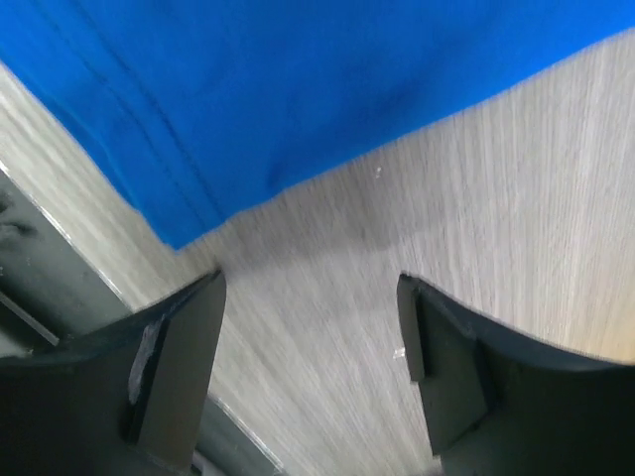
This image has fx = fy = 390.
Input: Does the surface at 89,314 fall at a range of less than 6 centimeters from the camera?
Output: No
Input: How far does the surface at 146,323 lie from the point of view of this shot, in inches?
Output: 4 inches
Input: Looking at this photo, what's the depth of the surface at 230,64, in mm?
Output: 109 millimeters
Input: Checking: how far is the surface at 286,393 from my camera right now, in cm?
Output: 20 centimeters
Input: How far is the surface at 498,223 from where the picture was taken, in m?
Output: 0.18 meters
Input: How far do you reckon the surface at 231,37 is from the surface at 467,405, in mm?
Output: 110 millimeters
